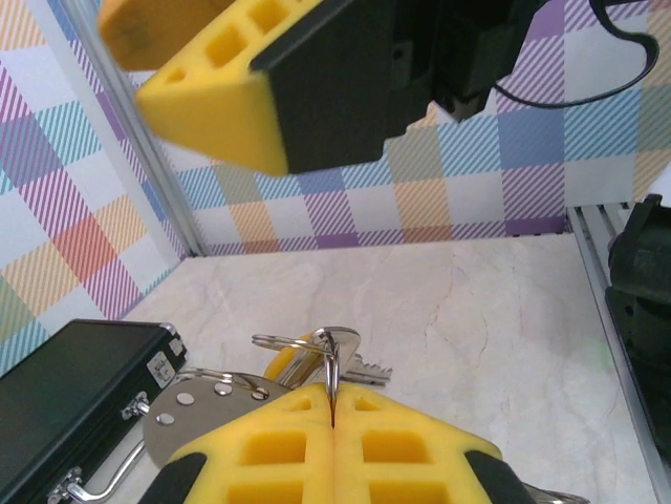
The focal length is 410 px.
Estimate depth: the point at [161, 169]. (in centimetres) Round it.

about 83 cm

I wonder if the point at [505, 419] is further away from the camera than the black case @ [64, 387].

no

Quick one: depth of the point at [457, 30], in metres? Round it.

about 0.11 m

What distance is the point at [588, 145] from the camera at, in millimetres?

about 586 mm

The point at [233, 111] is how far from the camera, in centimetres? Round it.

about 9 cm

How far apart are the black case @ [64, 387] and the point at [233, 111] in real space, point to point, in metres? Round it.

about 0.50 m

